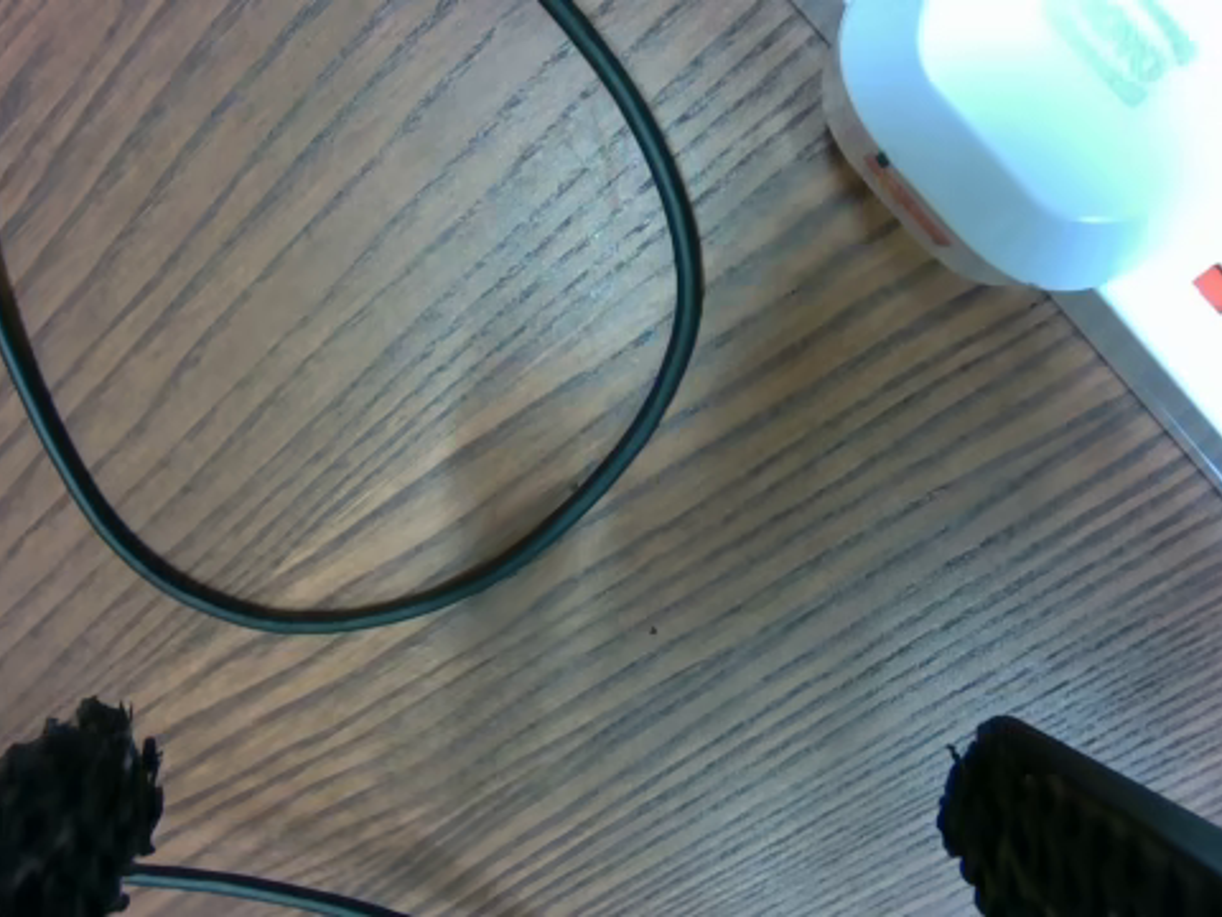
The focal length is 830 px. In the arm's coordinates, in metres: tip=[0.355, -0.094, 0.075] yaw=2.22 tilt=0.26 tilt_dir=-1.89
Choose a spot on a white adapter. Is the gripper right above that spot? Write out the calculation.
White adapter: at (1123, 151)
Going straight down, the gripper lands at: (630, 535)
Error right in the image ≈ 0.061 m
Error up in the image ≈ 0.068 m
Image right, in the arm's axes = (cos(yaw), sin(yaw)) = (cos(2.22), sin(2.22)) = (-0.605, 0.797)
Image up, in the arm's axes = (-sin(yaw), cos(yaw)) = (-0.797, -0.605)
Move = error right × image right + error up × image up = 0.061 × (-0.605, 0.797) + 0.068 × (-0.797, -0.605) = (-0.091, 0.007) m
Goal = tip + move = (0.355, -0.094) + (-0.091, 0.007) = (0.264, -0.087) m
Length of the move = √((-0.091)² + 0.007²) = 0.091 m
Lined up (within 0.02 m)? 0.091 ≥ 0.02, so no
